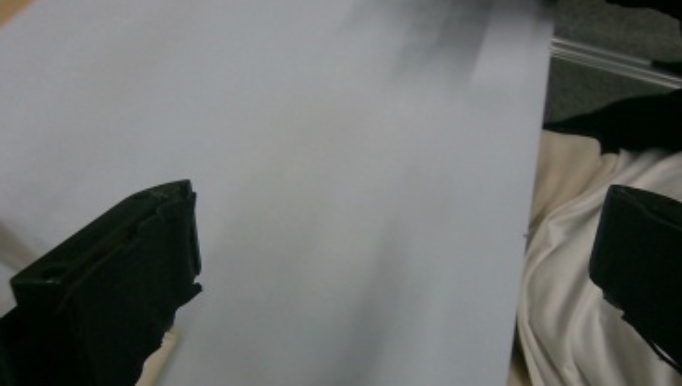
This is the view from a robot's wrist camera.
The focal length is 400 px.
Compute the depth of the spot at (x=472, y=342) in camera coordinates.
Somewhere near 24.0 cm.
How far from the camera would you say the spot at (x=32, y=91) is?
That's 34.6 cm.
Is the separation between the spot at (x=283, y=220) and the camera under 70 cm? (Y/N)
Y
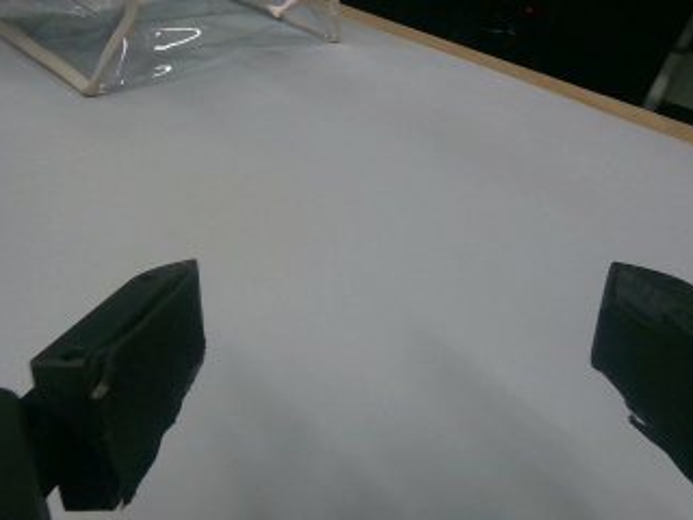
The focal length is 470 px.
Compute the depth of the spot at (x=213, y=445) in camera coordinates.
Somewhere near 15.3 cm.
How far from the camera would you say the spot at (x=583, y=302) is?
That's 21.6 cm.
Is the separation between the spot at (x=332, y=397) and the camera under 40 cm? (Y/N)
Y
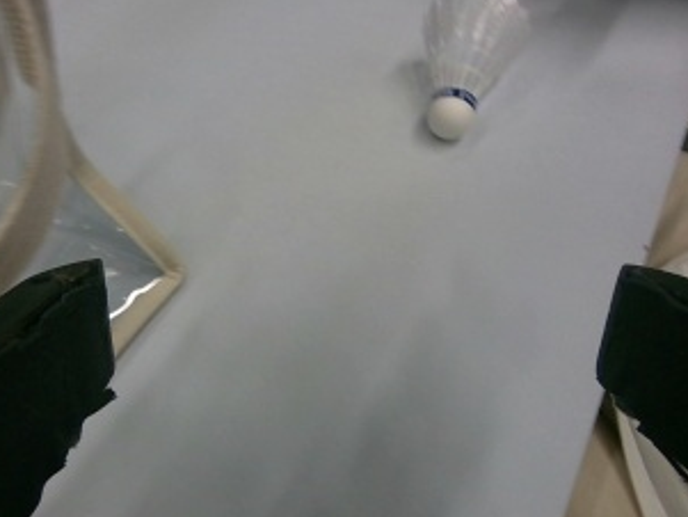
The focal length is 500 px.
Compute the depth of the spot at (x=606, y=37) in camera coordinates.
Somewhere near 35.7 cm.
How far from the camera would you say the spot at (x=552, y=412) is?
That's 21.3 cm.
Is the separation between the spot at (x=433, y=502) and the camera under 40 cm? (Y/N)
Y
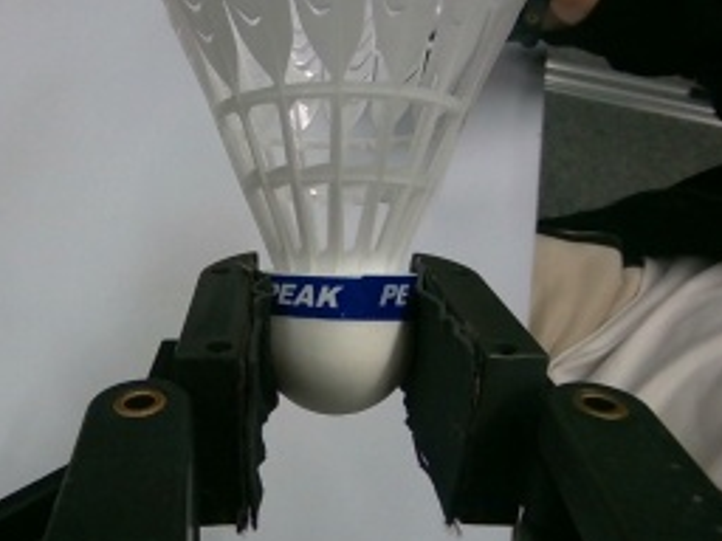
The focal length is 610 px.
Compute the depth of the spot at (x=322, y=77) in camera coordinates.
Somewhere near 8.1 cm.
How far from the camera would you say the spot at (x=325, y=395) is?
That's 9.7 cm.
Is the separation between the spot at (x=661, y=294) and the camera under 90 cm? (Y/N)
Y
